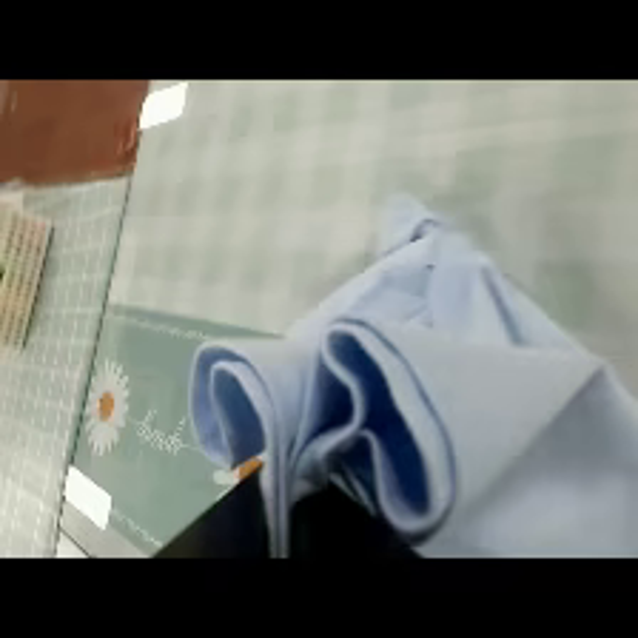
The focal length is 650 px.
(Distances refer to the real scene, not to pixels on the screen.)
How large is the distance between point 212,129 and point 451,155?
346 millimetres

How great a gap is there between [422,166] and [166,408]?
0.38 meters

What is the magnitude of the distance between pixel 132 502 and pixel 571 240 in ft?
1.79

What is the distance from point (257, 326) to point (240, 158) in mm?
193

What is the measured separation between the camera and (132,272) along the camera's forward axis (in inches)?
32.85

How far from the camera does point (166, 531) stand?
681mm

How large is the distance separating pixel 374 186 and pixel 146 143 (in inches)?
17.18

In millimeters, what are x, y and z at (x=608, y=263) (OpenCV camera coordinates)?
(189, -52, 375)

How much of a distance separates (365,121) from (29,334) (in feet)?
2.44

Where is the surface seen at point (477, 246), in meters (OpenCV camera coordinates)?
(0.136, -0.073, 0.443)

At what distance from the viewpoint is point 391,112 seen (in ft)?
1.73

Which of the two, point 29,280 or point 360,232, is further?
point 29,280

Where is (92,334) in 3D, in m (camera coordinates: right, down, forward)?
(-0.253, -0.027, 0.897)

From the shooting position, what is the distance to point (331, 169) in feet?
1.88

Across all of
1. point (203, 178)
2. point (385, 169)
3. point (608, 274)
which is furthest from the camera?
point (203, 178)

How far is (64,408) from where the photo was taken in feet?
3.06

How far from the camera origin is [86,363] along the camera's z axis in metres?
0.90

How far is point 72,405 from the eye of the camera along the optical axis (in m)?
0.91

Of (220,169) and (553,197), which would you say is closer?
(553,197)

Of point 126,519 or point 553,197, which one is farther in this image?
point 126,519

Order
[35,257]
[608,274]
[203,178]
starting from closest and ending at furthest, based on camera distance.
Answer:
[608,274], [203,178], [35,257]

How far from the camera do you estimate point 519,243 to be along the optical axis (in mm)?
419

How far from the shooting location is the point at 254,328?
618 mm
